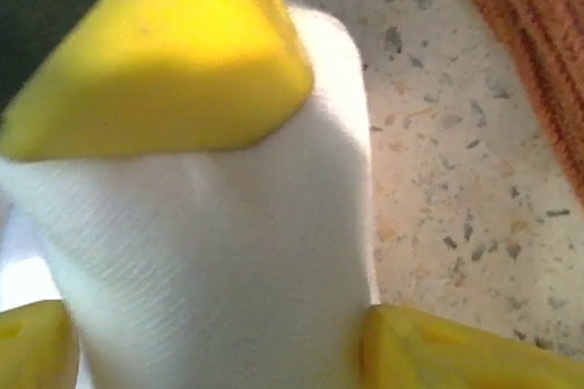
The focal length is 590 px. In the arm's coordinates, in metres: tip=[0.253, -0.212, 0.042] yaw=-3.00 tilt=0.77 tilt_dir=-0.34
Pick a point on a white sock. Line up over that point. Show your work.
White sock: at (226, 256)
Spot straight below the gripper: (218, 335)
Gap right in the image: about 0.010 m
Gap up in the image: about 0.018 m
Image right, in the arm's axes = (cos(yaw), sin(yaw)) = (cos(-3.00), sin(-3.00)) = (-0.990, -0.141)
Image up, in the arm's axes = (-sin(yaw), cos(yaw)) = (0.141, -0.990)
Move = gap right * image right + gap up * image up = 0.010 * (-0.990, -0.141) + 0.018 * (0.141, -0.990) = (-0.007, -0.019) m
Target = tip + move = (0.253, -0.212) + (-0.007, -0.019) = (0.246, -0.231) m
Length of the move = sqrt((-0.007)^2 + (-0.019)^2) = 0.02025 m
Lined up to begin with (within 0.02 m)? 0.02025 >= 0.02, so no
